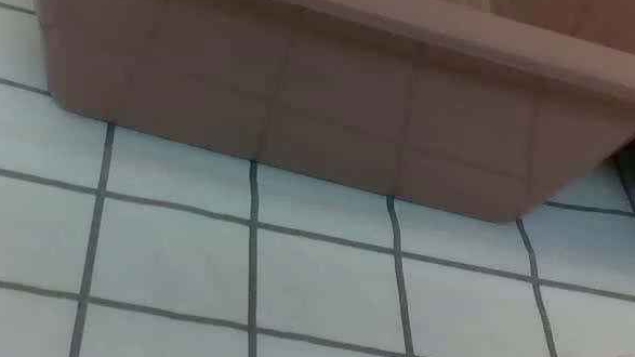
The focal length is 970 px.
**Measure the straight-line distance from the box seen at [351, 78] to the surface at [238, 106]. In cm, please. Answer in a sentence.**
A straight line from the box seen at [351, 78] to the surface at [238, 106] would be 3.7 cm long.

**Could you estimate how far the surface at [133, 311] is from the camera in cm? Answer in a sentence.**
Along the camera's viewing axis, the surface at [133, 311] is 26.2 cm out.

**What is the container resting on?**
A white surface with grid lines

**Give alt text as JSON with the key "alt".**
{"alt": "A pinkish-brown plastic container on a white surface with a dark grid pattern"}

**Let me know whether the box seen at [351, 78] is farther from the camera than 59 cm. Yes or no?**
no

**i need the depth for the surface at [149, 154]
In cm, please. Answer in a sentence.**
Measured from the camera, the surface at [149, 154] is 30.6 cm away.

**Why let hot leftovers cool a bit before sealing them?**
Trapped steam condenses inside the container and can make the food soggy.

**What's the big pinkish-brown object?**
It looks like a plastic bin or tray with a rim.

